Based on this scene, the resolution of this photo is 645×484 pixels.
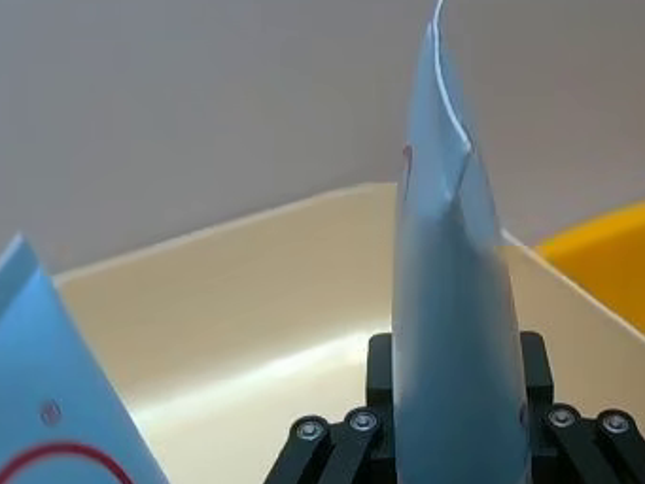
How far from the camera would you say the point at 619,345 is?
23.2 centimetres

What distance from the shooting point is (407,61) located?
35.9 centimetres

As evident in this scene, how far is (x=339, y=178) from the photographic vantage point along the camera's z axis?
37.3 centimetres

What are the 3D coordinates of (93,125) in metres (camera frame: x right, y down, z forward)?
(-0.093, -0.049, 0.323)

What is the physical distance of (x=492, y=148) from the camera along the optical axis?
15.58 inches

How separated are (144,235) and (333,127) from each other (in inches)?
3.94

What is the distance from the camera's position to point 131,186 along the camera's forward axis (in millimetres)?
339

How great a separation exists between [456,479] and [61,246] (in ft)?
0.798

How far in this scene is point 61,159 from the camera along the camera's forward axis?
32.5 centimetres

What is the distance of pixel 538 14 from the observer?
371 mm

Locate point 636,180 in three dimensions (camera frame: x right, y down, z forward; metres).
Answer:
(0.196, -0.038, 0.442)

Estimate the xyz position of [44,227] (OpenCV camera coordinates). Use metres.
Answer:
(-0.116, -0.006, 0.334)

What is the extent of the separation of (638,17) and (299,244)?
0.750 ft

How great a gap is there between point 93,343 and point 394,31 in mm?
196

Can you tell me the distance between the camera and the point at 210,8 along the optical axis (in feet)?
1.047

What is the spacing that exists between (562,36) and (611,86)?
4.9 centimetres

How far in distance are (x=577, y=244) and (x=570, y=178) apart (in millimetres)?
141

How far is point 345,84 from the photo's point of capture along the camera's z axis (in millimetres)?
353
